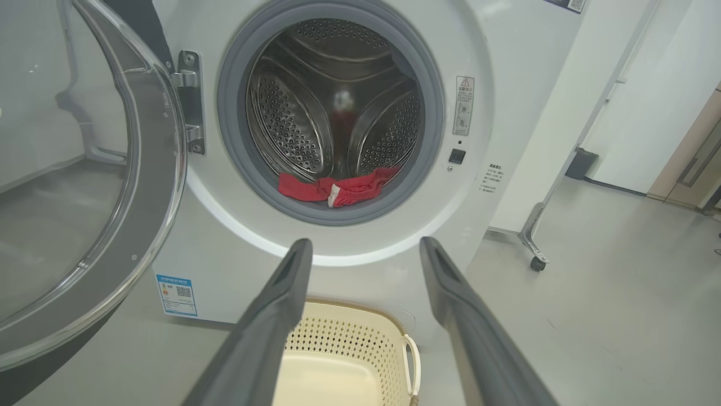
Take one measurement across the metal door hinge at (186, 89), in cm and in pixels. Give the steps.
Physical size ≈ 13.6 cm
Endpoints: (184, 50), (191, 152)
Size in the image = sqrt((191 - 184)^2 + (152 - 50)^2) = 102 px
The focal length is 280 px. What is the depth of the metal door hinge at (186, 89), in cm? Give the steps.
Depth = focal length * physical size / size in the image = 280 * 13.6 / 102 = 37.3 cm
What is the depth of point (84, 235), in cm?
26.2
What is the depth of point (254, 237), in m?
0.475
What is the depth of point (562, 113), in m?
0.963
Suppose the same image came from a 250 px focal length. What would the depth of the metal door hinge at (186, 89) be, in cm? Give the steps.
Depth = focal length * physical size / size in the image = 250 * 13.6 / 102 = 33.3 cm
